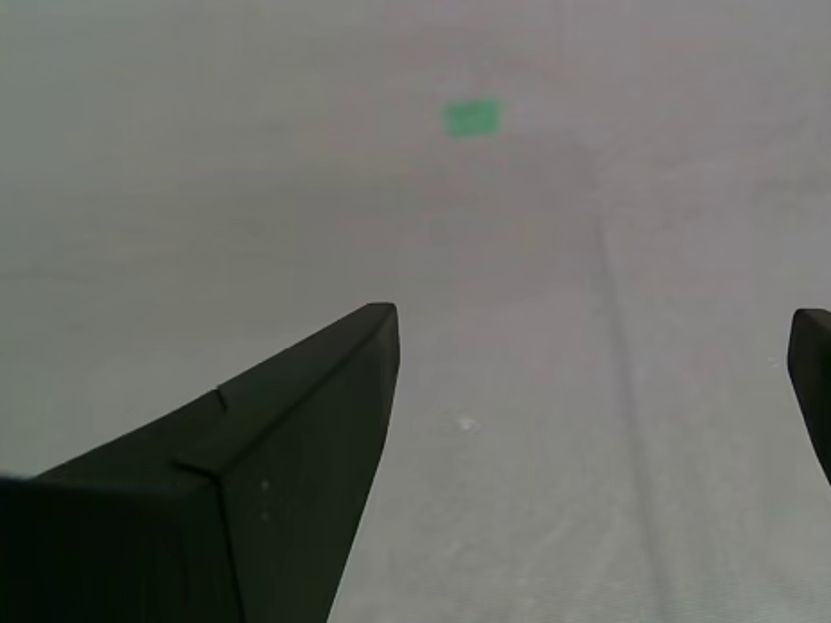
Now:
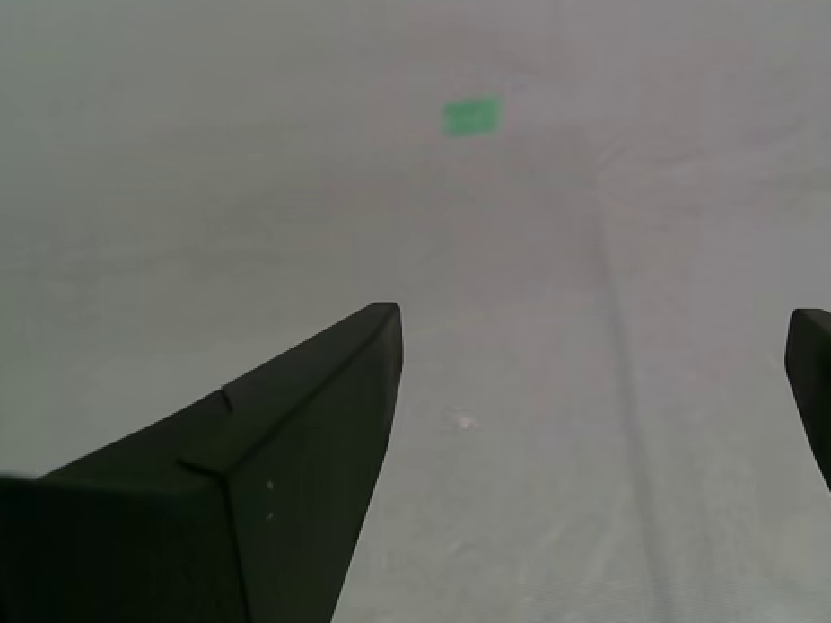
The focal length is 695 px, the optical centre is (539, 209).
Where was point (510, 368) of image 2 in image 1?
[510, 370]
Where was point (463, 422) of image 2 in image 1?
[463, 423]
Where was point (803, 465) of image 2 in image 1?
[803, 468]
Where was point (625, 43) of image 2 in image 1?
[626, 45]
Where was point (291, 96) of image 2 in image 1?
[292, 96]
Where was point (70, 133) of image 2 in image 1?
[72, 134]
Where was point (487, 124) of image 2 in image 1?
[487, 125]
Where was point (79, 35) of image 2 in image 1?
[81, 35]
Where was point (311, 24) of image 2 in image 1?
[312, 25]
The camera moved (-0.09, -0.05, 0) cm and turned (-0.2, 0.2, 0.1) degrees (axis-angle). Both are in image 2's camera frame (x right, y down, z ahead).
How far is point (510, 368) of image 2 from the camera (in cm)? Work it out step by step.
Match in image 1: (510, 370)
Lens distortion: small
With the camera's turn undone = (510, 370) rotated by (0.2, -0.2, -0.1) degrees = (508, 368)
Parallax in x = 508 − 510 = -2 px, too small to triangulate
Depth ≈ 30.3 cm
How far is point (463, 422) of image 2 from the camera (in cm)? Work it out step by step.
Match in image 1: (463, 423)
Lens distortion: small
With the camera's turn undone = (463, 423) rotated by (0.2, -0.2, -0.1) degrees = (461, 421)
Parallax in x = 461 − 463 = -2 px, too small to triangulate
Depth ≈ 29.4 cm
